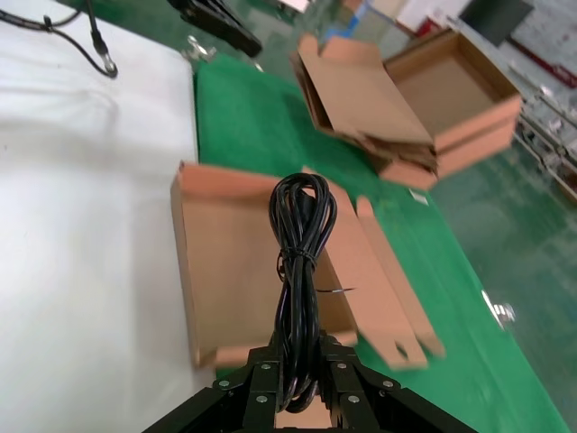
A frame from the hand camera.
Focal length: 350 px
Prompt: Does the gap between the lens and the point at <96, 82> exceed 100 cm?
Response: no

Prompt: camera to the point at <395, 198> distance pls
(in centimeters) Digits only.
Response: 80.0

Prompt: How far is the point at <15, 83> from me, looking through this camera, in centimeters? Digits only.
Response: 47.0

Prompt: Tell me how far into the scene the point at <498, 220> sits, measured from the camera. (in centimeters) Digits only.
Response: 237.5

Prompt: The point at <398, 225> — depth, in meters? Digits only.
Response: 0.727

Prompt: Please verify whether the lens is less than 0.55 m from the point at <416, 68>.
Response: no

